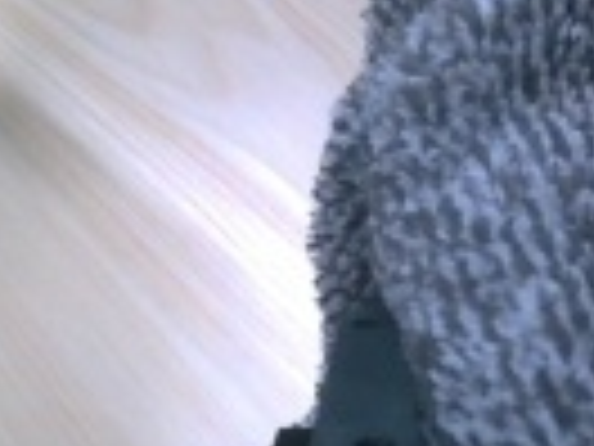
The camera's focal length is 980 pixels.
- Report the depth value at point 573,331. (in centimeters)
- Somewhere near 7.5 centimeters.
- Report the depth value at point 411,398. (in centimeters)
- Somewhere near 7.9 centimeters.
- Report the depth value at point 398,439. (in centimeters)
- Somewhere near 7.3 centimeters.
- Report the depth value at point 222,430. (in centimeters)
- Somewhere near 20.0 centimeters.
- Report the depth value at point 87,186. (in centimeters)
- Somewhere near 25.5 centimeters.
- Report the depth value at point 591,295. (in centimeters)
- Somewhere near 7.5 centimeters.
